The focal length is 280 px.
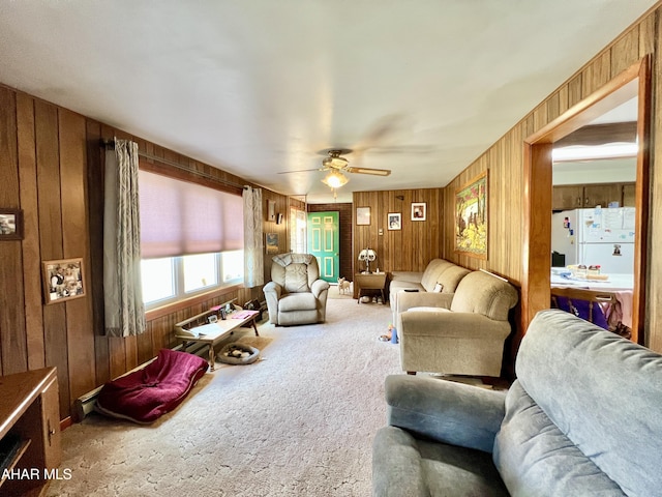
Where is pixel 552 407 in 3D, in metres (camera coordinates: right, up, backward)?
(0.80, -0.58, -1.01)

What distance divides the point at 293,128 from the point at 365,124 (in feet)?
2.05

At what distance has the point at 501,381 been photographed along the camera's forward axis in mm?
2545

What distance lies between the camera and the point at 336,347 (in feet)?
11.0

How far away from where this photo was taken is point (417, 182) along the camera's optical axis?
5.08m

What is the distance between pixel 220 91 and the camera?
5.90 ft

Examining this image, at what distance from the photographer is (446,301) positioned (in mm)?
3324

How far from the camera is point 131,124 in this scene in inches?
90.4

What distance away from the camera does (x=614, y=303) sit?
2.53m

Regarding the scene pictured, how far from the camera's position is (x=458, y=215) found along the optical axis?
440 centimetres

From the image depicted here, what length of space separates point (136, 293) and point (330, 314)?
301 centimetres

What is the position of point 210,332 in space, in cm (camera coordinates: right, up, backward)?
(-128, -90, -298)

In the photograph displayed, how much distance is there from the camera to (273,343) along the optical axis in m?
3.51

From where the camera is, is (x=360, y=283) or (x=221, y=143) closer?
(x=221, y=143)

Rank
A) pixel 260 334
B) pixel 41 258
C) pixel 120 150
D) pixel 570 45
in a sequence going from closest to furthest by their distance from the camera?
pixel 570 45 < pixel 41 258 < pixel 120 150 < pixel 260 334

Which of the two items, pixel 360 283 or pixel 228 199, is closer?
pixel 228 199

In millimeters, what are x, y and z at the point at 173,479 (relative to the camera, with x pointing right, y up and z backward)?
(-864, -1267, -1533)

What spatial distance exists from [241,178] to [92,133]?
2256mm

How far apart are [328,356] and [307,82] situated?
2596 mm

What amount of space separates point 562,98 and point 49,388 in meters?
3.49

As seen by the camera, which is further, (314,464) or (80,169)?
(80,169)

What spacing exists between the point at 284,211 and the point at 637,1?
5508mm

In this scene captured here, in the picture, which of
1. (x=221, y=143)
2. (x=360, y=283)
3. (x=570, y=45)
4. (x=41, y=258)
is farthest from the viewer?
(x=360, y=283)
